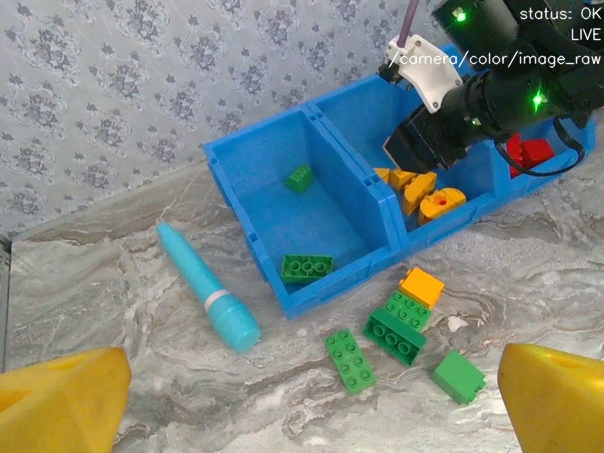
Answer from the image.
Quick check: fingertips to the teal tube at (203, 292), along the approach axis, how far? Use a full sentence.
Measured along the approach axis, the fingertips are short of the teal tube at (203, 292) by 30.3 cm.
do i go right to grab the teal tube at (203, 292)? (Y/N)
N.
